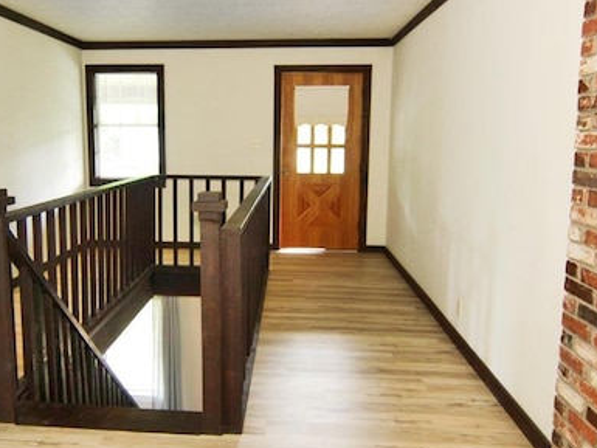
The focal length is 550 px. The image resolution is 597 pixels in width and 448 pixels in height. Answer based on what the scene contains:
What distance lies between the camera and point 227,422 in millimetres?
2436

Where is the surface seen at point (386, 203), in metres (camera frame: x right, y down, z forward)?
(0.98, -0.23, 6.45)

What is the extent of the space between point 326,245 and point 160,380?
243 centimetres

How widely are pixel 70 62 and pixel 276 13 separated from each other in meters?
2.52

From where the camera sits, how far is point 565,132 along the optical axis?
227cm

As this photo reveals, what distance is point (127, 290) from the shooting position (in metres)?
4.36

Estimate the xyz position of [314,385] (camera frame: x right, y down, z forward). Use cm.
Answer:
(7, 87, 301)

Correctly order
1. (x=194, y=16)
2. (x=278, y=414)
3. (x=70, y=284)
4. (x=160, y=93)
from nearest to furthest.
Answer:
(x=278, y=414) → (x=70, y=284) → (x=194, y=16) → (x=160, y=93)

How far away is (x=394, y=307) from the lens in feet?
14.7

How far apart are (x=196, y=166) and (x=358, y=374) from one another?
3848 millimetres

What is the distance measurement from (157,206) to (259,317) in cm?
241

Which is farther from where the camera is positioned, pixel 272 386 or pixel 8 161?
pixel 8 161

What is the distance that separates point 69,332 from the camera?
3003 mm

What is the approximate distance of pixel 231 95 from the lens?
6.24 meters

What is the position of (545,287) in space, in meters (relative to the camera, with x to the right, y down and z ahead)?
(1.01, 0.26, 2.45)

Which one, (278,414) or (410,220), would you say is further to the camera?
(410,220)

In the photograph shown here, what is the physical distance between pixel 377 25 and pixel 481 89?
242cm

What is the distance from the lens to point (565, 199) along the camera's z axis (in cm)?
226

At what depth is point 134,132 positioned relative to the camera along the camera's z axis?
21.0 feet

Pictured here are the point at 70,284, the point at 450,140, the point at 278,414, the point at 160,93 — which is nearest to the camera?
the point at 278,414

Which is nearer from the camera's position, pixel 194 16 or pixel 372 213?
pixel 194 16

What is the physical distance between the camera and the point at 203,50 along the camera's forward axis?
20.2ft

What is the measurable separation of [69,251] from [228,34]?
3.37m
